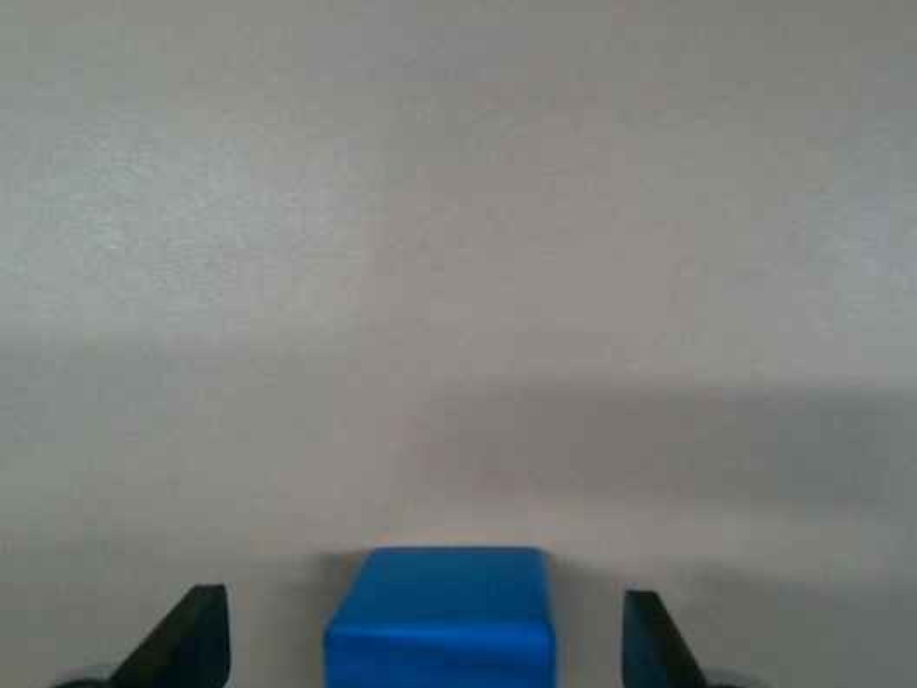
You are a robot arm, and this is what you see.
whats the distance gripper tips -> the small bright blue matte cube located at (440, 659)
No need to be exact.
About 1 in
